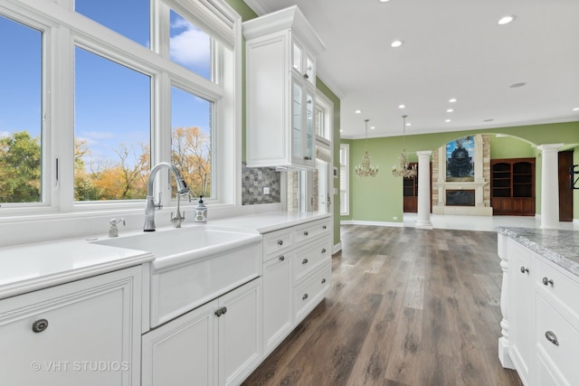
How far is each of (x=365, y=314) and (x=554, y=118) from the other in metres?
7.95

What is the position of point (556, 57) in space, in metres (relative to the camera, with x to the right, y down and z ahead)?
(3.64, -1.85, 3.98)

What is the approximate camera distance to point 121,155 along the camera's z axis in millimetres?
1891

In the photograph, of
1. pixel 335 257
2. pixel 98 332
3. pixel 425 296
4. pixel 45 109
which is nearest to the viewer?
pixel 98 332

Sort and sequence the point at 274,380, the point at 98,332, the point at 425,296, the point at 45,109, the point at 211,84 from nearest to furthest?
the point at 98,332 → the point at 45,109 → the point at 274,380 → the point at 211,84 → the point at 425,296

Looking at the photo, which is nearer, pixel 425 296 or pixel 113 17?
pixel 113 17

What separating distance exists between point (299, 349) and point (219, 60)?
2518mm

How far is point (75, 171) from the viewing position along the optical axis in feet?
5.40

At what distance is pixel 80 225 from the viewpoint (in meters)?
1.48

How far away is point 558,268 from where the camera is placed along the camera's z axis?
1183 mm

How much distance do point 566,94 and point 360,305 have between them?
5846mm

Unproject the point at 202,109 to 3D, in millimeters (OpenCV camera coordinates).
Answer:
(-758, -723, 2535)

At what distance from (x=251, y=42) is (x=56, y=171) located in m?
2.00

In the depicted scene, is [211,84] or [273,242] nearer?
[273,242]

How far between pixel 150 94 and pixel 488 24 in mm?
3545

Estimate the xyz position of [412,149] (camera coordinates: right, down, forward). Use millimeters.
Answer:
(3812, -1340, 9008)

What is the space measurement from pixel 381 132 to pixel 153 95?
320 inches

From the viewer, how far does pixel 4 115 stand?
4.44 ft

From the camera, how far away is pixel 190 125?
2.40 meters

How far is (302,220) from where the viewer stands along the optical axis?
2.36 metres

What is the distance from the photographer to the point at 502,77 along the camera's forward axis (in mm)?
4656

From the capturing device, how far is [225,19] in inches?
99.8

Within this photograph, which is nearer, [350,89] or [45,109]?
[45,109]
